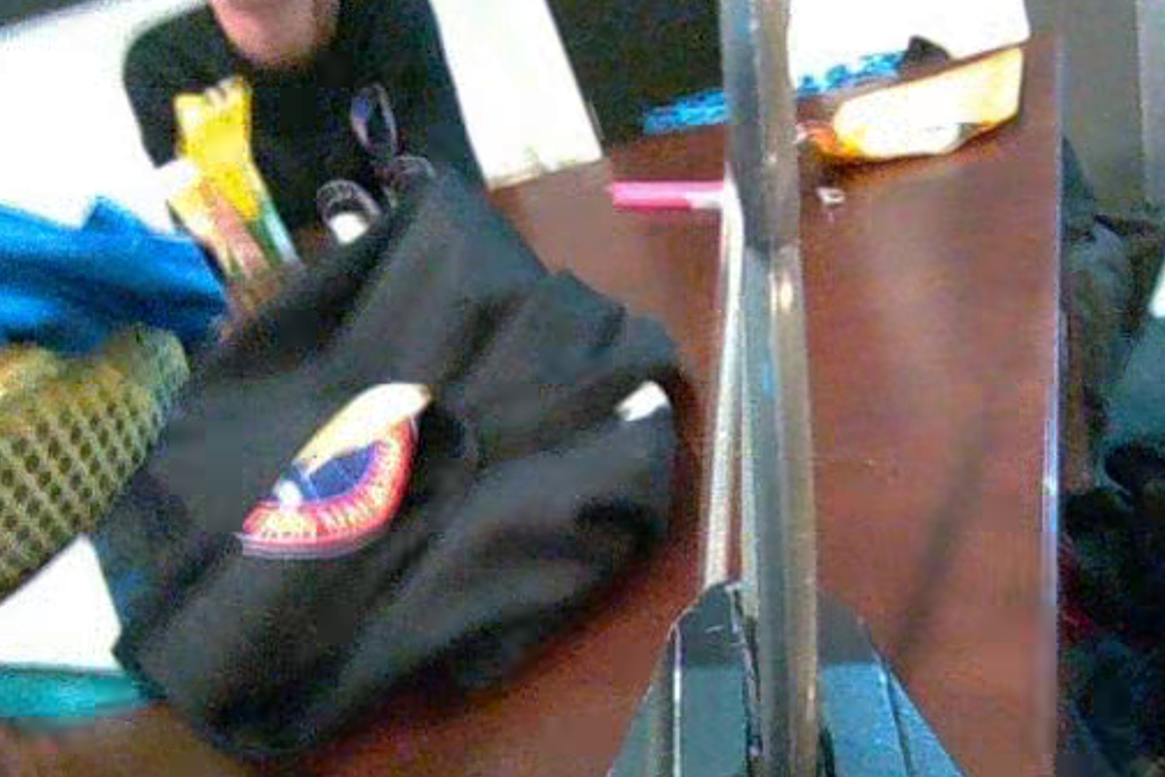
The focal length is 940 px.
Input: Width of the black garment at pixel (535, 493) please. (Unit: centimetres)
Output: 19.9
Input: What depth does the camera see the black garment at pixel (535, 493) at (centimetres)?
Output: 27.0
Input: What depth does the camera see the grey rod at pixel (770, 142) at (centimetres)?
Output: 6.2
